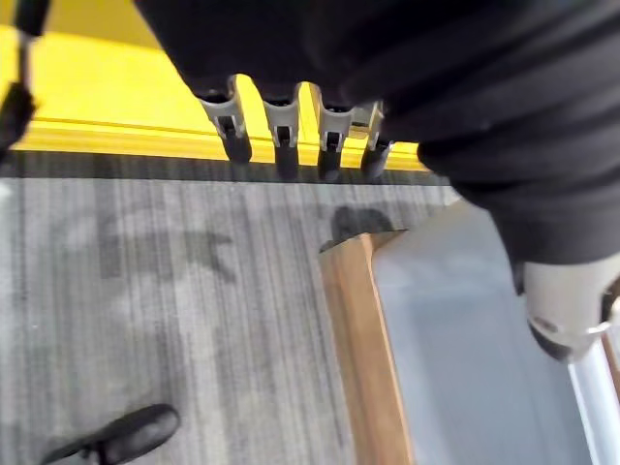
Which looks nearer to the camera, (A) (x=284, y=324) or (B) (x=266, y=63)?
(B) (x=266, y=63)

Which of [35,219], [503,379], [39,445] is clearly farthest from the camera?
[35,219]

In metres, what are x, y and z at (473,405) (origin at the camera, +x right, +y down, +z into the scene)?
(0.219, 0.218, 0.428)

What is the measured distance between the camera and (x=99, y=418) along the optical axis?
0.48m

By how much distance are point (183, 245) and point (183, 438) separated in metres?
0.34

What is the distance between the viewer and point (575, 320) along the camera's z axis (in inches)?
5.83

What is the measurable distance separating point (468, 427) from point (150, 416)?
0.49 metres

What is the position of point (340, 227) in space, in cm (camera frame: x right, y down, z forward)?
(5.8, -5.6, 74.8)

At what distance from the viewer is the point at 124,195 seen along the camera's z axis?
56.7 centimetres

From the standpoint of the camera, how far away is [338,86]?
7.3 centimetres

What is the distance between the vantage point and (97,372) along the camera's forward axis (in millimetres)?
491

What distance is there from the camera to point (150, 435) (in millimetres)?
478

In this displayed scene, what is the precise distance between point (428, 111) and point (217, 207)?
2.013ft

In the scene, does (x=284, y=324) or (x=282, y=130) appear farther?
(x=284, y=324)

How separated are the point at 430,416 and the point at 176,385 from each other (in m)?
0.44

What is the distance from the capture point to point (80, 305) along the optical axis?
0.50m

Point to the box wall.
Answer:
[465,350]

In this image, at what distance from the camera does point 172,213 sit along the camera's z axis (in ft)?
1.95
